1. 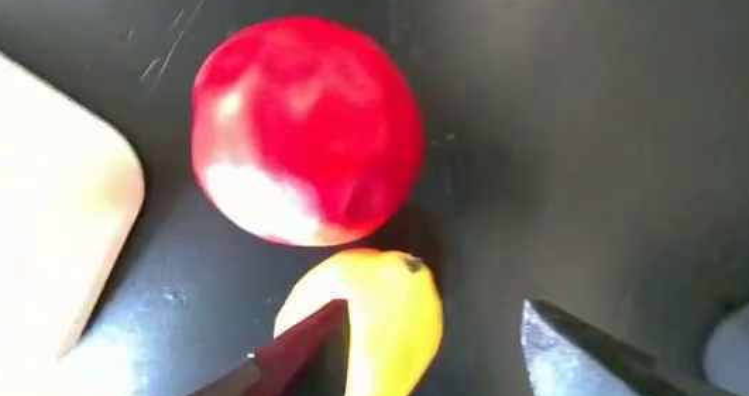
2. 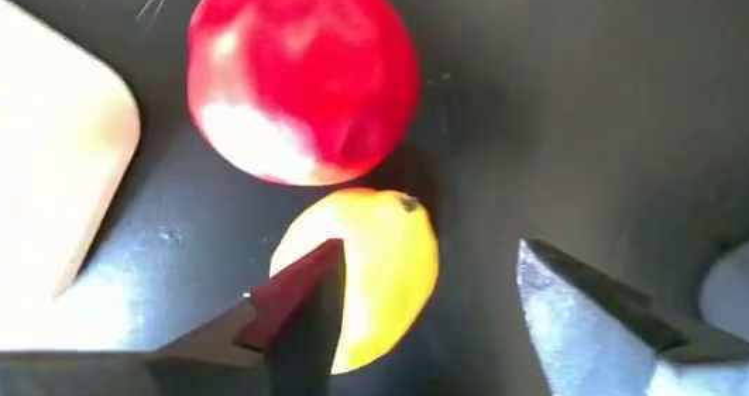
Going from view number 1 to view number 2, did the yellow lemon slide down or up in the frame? up
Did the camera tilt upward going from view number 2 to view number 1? yes
